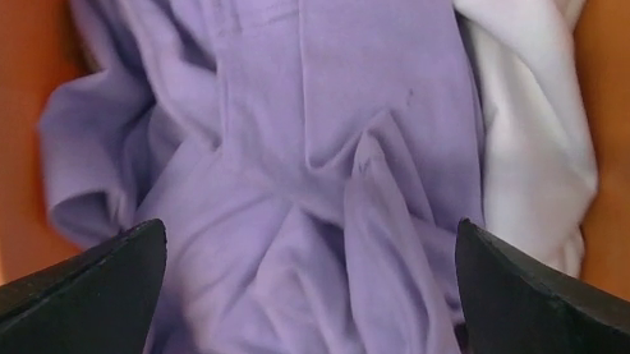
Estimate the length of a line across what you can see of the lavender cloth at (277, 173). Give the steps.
Real span ~ 18.8 cm
Edges: (45, 173), (479, 173)
Span in the image = 479 - 45 = 434 px
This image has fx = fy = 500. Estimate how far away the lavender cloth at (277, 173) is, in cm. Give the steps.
Distance = focal length * real span / span in the image = 500 * 18.8 / 434 = 21.7 cm
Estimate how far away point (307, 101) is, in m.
0.223
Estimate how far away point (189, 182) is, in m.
0.245
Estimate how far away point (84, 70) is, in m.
0.255
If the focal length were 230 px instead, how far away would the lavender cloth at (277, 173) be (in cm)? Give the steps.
Distance = focal length * real span / span in the image = 230 * 18.8 / 434 = 10.0 cm
